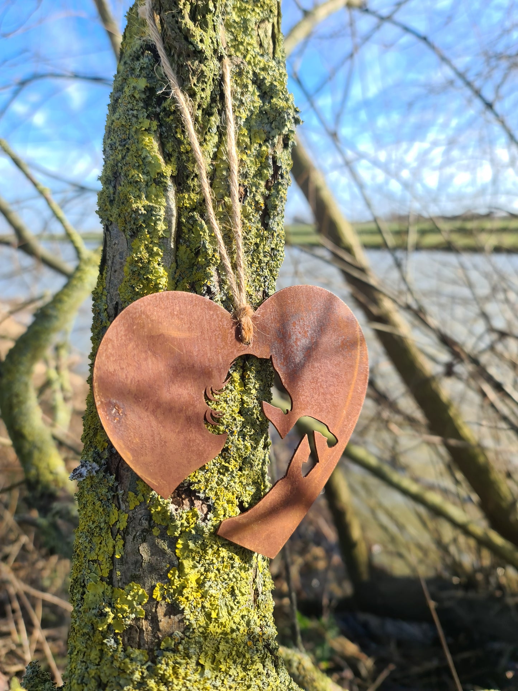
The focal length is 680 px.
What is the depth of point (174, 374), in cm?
24.8
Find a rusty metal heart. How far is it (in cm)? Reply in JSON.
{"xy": [199, 364], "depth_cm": 25.1}
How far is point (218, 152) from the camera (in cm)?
25.9
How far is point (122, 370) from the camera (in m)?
0.243
